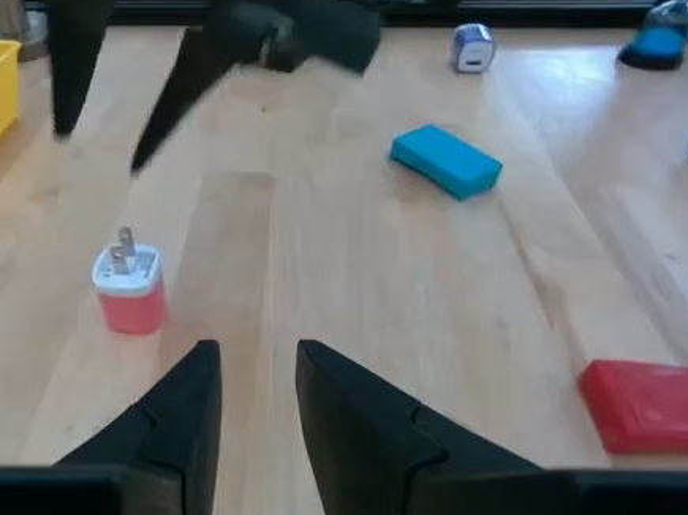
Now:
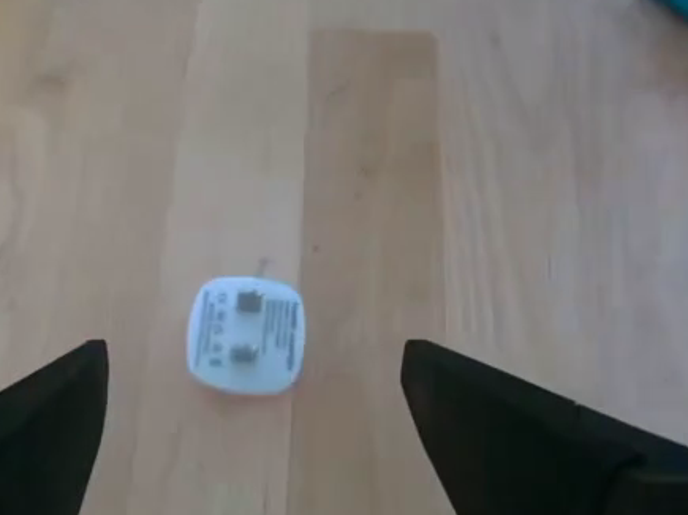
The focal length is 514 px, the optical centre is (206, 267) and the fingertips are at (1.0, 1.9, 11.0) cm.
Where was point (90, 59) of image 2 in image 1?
[77, 182]
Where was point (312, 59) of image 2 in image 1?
[203, 183]
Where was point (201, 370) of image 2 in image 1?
[98, 279]
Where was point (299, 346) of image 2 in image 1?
[153, 270]
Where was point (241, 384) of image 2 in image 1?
[117, 283]
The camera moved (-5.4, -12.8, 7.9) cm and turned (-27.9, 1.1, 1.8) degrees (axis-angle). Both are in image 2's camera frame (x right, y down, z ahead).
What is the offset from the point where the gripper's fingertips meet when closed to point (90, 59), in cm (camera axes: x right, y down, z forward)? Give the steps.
Match in image 1: (77, 182)
Lens distortion: small
Without the rotation = (77, 182) rotated by (27.9, -1.1, -1.8) degrees = (26, -120)
Disparity in y = -120 - 59 = -179 px
Pixels from centre = -120 - 267 = -387 px
Depth = (focal length * move down - pixels from centre * move ahead) / disparity = (514 * (-12.8) - (-387) * 7.9) / (-179) = (-6579.2 - (-3057.3)) / (-179) = -3521.9 / (-179) = 19.7 cm
Right of the camera = (x - centre x) * depth / focal length = (90 - 206) * 19.7 / 514 = -4.4 cm
Down from the camera = (y - centre y) * depth / focal length = (59 - 267) * 19.7 / 514 = -8.0 cm
Offset = (right, down, depth) - fingertips = (-4.4, -8.0, 19.7) - (1.0, 1.9, 11.0) = (-5.4, -9.9, 8.7) cm
Would closing now pinch that exact spot? no
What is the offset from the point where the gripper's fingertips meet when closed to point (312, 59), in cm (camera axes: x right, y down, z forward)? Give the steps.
Match in image 1: (203, 183)
Lens distortion: small
Without the rotation = (203, 183) rotated by (27.9, -1.1, -1.8) degrees = (183, -123)
Disparity in y = -123 - 59 = -182 px
Pixels from centre = -123 - 267 = -390 px
Depth = (focal length * move down - pixels from centre * move ahead) / disparity = (514 * (-12.8) - (-390) * 7.9) / (-182) = (-6579.2 - (-3081)) / (-182) = -3498.2 / (-182) = 19.2 cm
Right of the camera = (x - centre x) * depth / focal length = (312 - 206) * 19.2 / 514 = 4.0 cm
Down from the camera = (y - centre y) * depth / focal length = (59 - 267) * 19.2 / 514 = -7.8 cm
Offset = (right, down, depth) - fingertips = (4.0, -7.8, 19.2) - (1.0, 1.9, 11.0) = (3.0, -9.7, 8.2) cm
Would closing now pinch that exact spot? no
